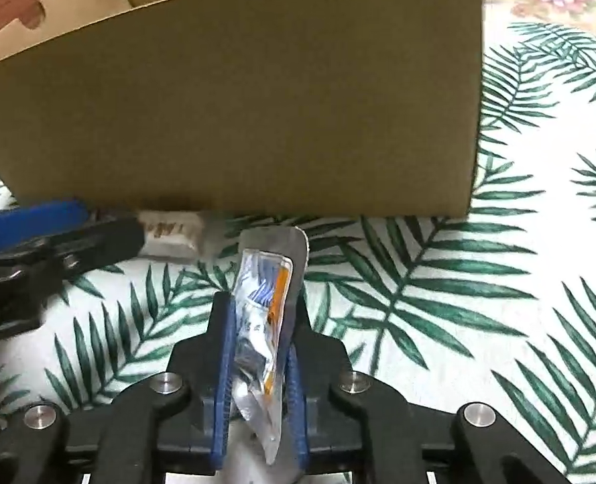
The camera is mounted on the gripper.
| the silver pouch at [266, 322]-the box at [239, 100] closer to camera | The silver pouch |
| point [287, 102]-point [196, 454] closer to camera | Point [196, 454] |
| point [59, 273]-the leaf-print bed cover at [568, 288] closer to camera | Point [59, 273] |
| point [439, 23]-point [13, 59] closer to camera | Point [439, 23] |
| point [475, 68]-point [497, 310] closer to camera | Point [475, 68] |
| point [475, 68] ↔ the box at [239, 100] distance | 9 centimetres |
